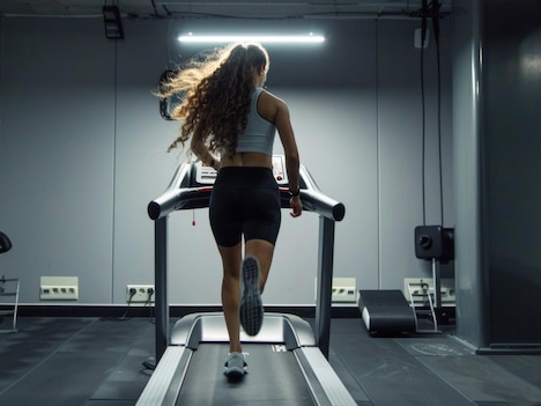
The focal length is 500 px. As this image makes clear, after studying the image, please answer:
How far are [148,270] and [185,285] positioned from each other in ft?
1.26

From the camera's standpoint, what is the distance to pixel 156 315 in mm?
2766

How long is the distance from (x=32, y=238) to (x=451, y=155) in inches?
164

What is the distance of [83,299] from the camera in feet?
15.4

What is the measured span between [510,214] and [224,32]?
2.91 meters

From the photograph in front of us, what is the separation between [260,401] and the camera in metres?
2.08

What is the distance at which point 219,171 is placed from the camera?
2132 millimetres

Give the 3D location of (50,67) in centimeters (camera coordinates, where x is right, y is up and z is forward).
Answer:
(-218, 134, 480)

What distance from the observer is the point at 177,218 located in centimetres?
476

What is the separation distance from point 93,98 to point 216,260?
2.00 metres

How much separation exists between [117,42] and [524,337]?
4.38m

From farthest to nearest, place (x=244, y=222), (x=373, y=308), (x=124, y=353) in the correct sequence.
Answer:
1. (x=373, y=308)
2. (x=124, y=353)
3. (x=244, y=222)

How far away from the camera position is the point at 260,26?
488cm

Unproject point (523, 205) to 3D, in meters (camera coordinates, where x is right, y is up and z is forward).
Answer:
(1.85, -0.02, 3.73)

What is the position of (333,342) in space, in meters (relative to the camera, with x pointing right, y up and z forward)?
(0.49, -1.10, 3.92)

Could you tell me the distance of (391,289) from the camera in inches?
189

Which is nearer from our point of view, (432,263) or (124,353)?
(124,353)

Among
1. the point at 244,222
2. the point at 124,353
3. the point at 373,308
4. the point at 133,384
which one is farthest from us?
the point at 373,308

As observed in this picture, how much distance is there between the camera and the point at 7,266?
15.3 feet

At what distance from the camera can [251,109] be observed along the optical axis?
6.77ft

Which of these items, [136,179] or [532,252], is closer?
[532,252]

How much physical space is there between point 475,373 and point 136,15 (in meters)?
4.22
